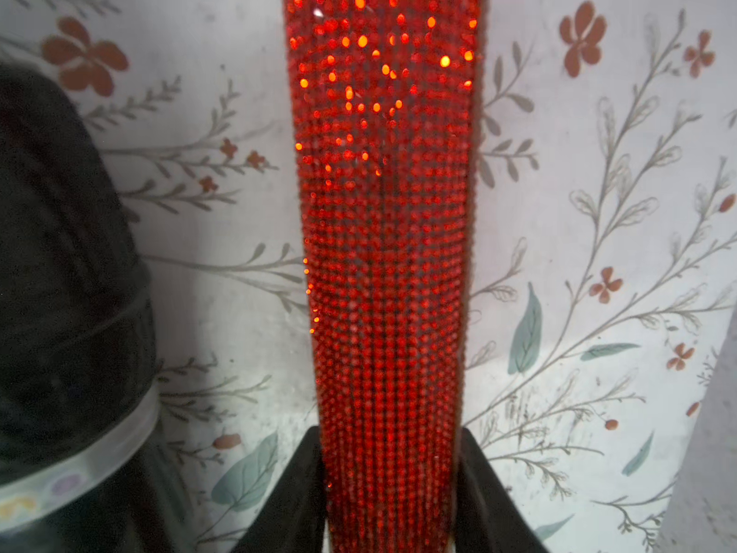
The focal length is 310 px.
Of the spot at pixel (681, 157) and the black microphone at (46, 286), the one farther from the camera is the spot at pixel (681, 157).
The estimated depth of the spot at pixel (555, 137) from the camera is 93 mm.
Along the camera's viewing axis, the spot at pixel (200, 361) is 97 mm out.
The spot at pixel (239, 186) lies at roughly 84 mm from the camera.
As the crow flies, the spot at pixel (569, 155) to the black microphone at (46, 286) is 129 mm.
Weighing the spot at pixel (569, 155) against the spot at pixel (176, 39) for camera distance, the nearer is the spot at pixel (176, 39).
In the real scene, the spot at pixel (200, 361) and the spot at pixel (681, 157) are separated by 175 mm, point to point.
The depth of the spot at pixel (163, 514) is 83 mm.
